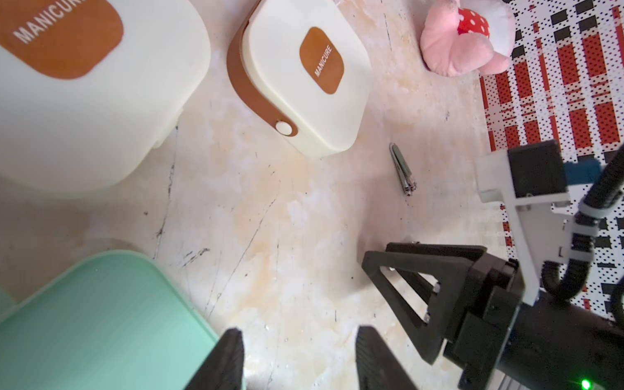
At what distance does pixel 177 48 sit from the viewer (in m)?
0.124

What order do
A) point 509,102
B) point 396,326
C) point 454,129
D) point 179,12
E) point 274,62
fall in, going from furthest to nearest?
point 509,102 > point 454,129 > point 396,326 > point 274,62 > point 179,12

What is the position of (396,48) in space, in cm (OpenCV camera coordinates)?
(10.0, -16.5, 33.4)

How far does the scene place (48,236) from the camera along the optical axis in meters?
0.107

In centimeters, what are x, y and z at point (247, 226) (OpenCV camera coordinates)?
(-4.0, 1.8, 17.2)

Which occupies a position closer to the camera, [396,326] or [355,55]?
[355,55]

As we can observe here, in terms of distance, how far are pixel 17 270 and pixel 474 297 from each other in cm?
22.7

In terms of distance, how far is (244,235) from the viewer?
17.0 centimetres

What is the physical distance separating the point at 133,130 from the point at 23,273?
0.066 metres

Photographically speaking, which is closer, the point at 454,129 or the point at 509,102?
the point at 454,129

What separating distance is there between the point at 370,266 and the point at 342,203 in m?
0.055

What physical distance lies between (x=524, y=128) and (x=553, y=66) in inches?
4.43

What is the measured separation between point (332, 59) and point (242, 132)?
0.283 ft

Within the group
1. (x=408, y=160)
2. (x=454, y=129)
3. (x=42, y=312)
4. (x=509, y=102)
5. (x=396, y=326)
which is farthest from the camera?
(x=509, y=102)

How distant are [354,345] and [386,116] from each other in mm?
210

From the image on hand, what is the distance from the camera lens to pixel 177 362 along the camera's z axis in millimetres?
132

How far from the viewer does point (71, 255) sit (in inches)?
4.42

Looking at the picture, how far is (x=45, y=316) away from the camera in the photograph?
0.336 ft

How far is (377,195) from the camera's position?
0.274 m

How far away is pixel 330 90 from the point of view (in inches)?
7.77

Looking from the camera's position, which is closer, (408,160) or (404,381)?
(404,381)

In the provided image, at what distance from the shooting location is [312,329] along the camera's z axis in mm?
201

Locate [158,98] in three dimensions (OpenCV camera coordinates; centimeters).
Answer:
(-6.7, -3.9, 11.6)
